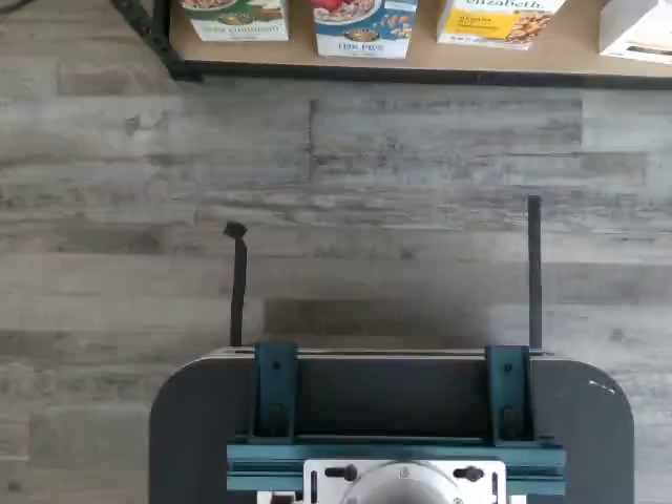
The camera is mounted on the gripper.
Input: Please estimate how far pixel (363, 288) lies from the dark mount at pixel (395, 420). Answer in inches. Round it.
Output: 14in
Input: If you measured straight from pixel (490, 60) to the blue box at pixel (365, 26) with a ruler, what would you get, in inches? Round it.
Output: 8in
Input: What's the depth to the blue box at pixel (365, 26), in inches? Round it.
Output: 32in
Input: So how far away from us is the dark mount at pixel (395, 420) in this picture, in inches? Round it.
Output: 26in
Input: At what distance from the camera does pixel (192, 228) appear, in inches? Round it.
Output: 39in
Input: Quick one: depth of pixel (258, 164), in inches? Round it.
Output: 39in
